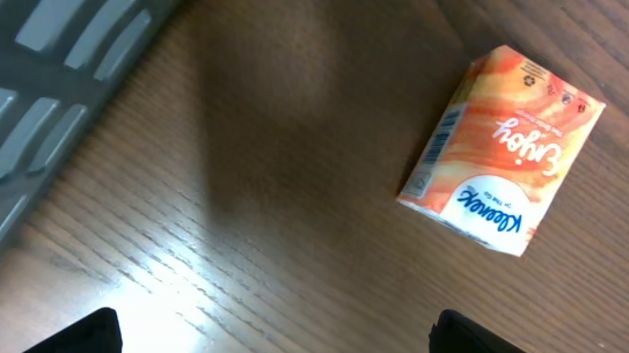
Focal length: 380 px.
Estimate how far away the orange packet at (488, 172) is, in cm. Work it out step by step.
Physical size ≈ 7.6 cm
Edges: (457, 230), (546, 70)
Size in the image = √((546 − 457)² + (230 − 70)²) = 183 px
Distance = focal length × physical size ÷ size in the image = 380 × 7.6 ÷ 183 = 15.8 cm
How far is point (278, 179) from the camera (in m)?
0.18
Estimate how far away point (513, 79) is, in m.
0.15
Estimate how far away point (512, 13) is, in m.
0.18
